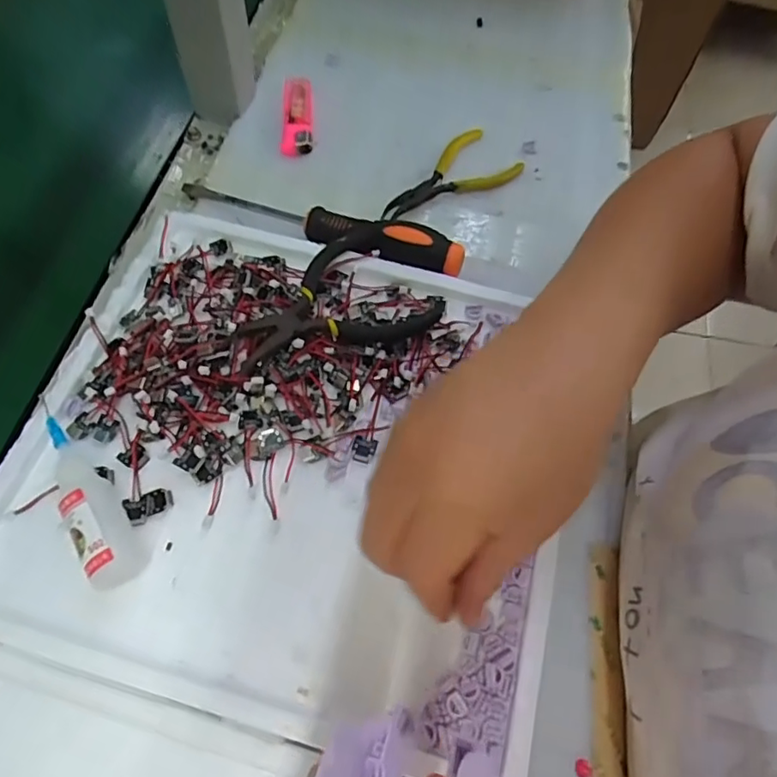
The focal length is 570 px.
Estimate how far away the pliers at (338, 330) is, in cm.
33.0
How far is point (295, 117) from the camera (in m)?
0.423
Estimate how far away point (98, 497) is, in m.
0.261
